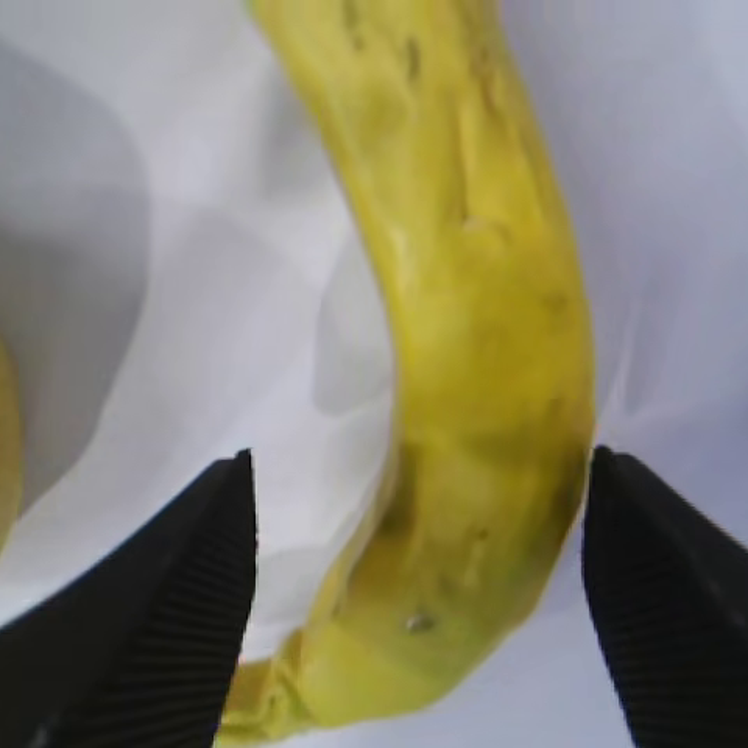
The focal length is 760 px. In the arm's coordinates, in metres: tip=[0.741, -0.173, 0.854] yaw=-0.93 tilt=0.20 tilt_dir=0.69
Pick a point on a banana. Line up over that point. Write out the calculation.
Banana: at (409, 84)
Spot straight below the gripper: (416, 506)
Gap right in the picture: about -0.001 m
Gap up in the picture: about 0.062 m
Picture right, in the arm's axes = (cos(yaw), sin(yaw)) = (cos(-0.93), sin(-0.93)) = (0.598, -0.802)
Picture up, in the arm's axes = (-sin(yaw), cos(yaw)) = (0.802, 0.598)
Move = gap right * picture right + gap up * picture up = -0.001 * (0.598, -0.802) + 0.062 * (0.802, 0.598) = (0.049, 0.038) m
Goal = tip + move = (0.741, -0.173) + (0.049, 0.038) = (0.790, -0.135) m
Distance to move = sqrt(0.049^2 + 0.038^2) = 0.062 m
Already lined up (within 0.02 m)? 0.062 >= 0.02, so no
